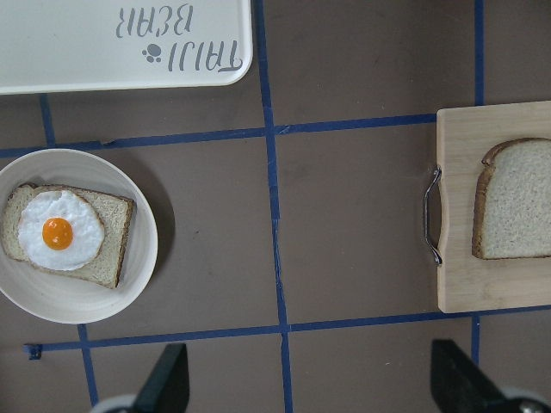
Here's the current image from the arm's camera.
Operator: Which way is the plate seen at (56, 298) from the gripper, left or right?
Robot: left
Operator: How much farther forward along the approach axis is the plate seen at (56, 298) than the fingertips, in meters? Roughly is fine. Just the number.
Robot: 0.30
